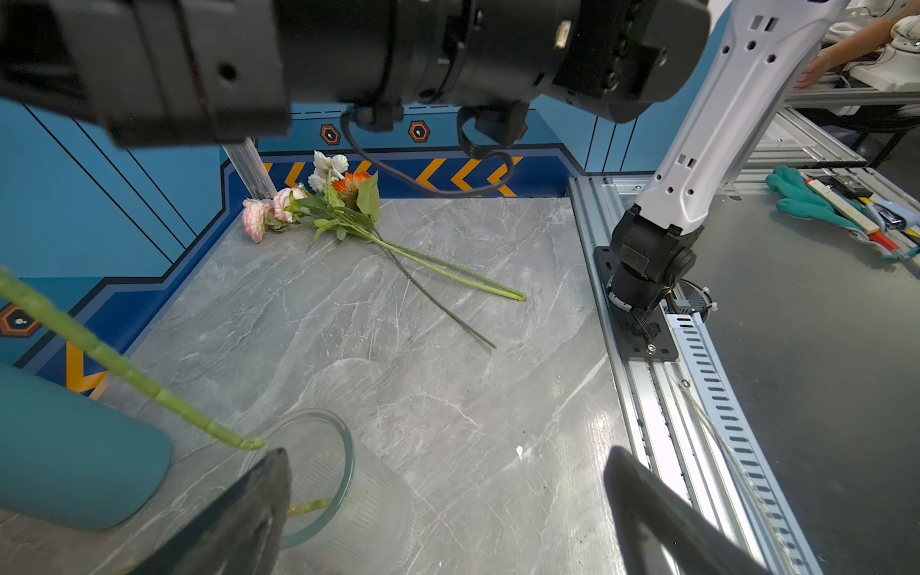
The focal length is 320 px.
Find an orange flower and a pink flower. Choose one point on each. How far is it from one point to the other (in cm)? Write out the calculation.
Orange flower: pixel (346, 186), depth: about 62.9 cm
Pink flower: pixel (289, 194), depth: about 64.2 cm
Difference in the image plane: about 11.9 cm
Depth difference = 64.2 - 62.9 = 1.3 cm
Distance = sqrt(difference in the image plane^2 + depth difference^2) = sqrt(11.9^2 + 1.3^2) = 12.0 cm
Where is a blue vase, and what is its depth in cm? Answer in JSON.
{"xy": [84, 460], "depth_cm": 30.1}
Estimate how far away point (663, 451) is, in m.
0.357
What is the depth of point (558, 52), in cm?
12.1
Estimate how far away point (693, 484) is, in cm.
33.6
